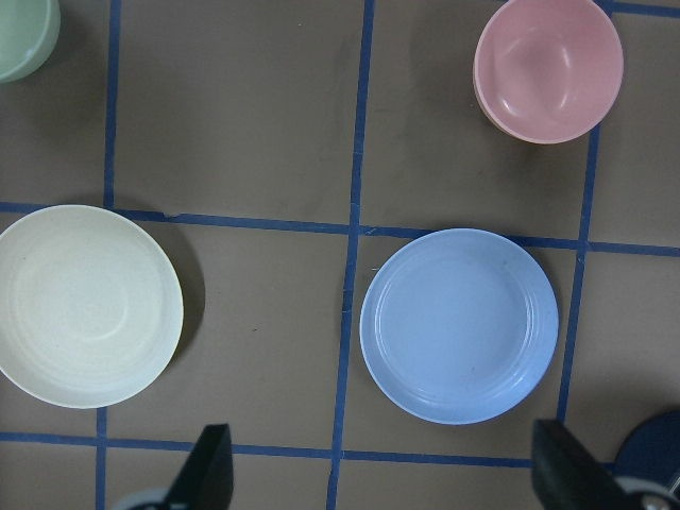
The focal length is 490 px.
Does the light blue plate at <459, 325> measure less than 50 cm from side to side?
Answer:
yes
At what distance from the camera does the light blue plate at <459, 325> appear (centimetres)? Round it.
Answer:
52
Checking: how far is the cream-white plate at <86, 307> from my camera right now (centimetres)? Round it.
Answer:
50
